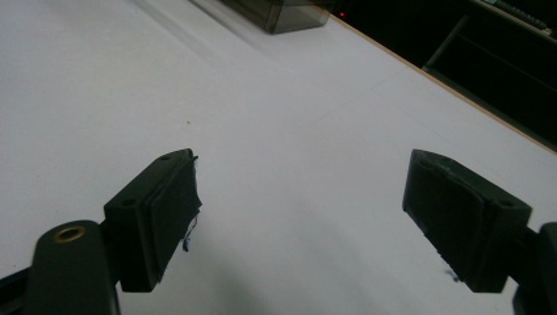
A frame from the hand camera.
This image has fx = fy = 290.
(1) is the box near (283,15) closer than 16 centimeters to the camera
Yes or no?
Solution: No
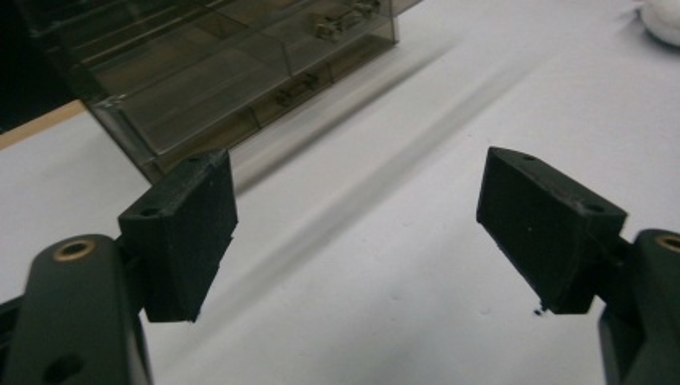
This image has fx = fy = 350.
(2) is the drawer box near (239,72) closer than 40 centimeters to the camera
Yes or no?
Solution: Yes
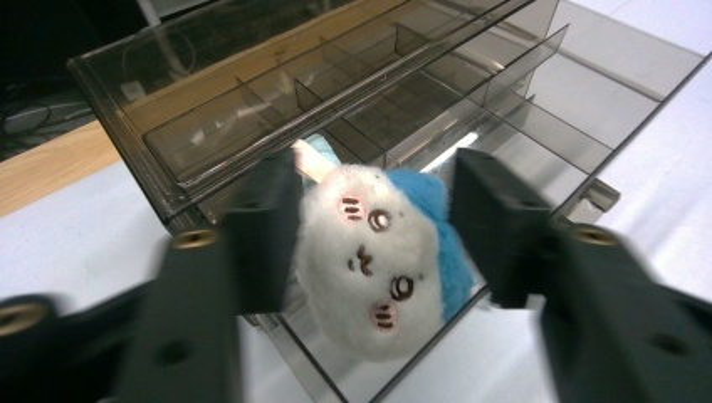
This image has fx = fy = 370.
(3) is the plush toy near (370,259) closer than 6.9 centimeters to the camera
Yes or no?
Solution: No
